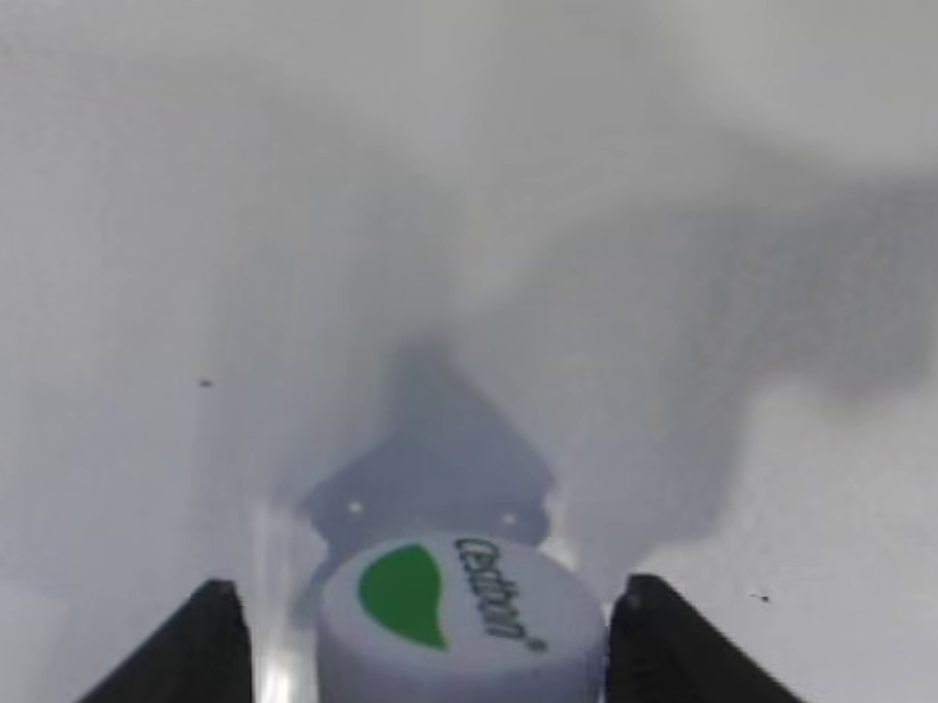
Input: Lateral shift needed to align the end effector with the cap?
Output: right 0.3cm
